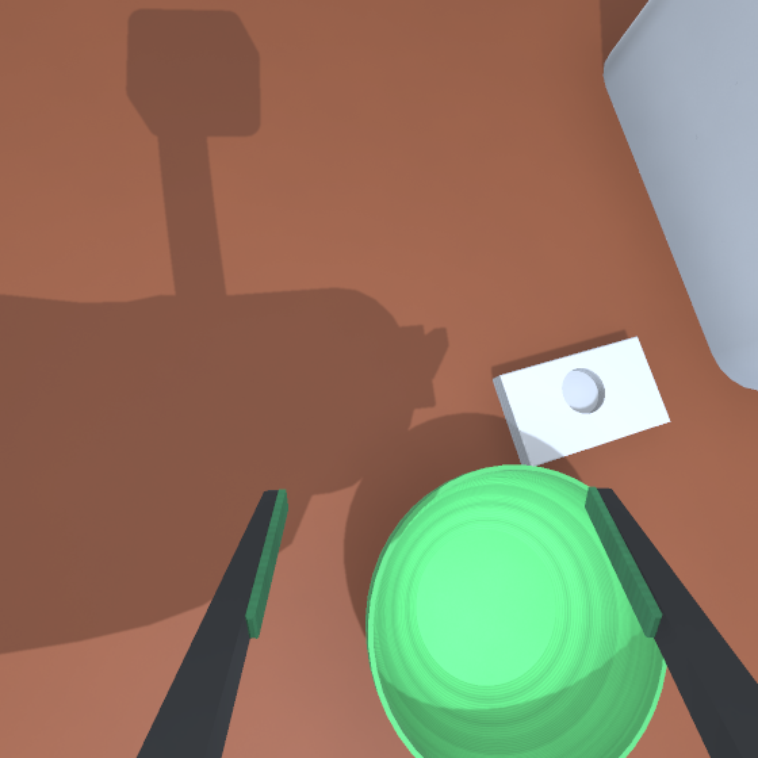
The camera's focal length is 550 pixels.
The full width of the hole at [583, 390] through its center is 19 mm.
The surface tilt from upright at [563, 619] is 58°.
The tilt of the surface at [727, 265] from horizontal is 90°.
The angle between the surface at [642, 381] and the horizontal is 0°.
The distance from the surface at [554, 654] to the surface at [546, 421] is 86 mm.
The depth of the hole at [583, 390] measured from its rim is 5 mm.
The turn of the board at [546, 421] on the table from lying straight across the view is 17°.
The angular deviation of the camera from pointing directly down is 16°.
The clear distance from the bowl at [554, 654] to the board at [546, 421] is 12 mm.
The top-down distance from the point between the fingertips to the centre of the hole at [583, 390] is 96 mm.
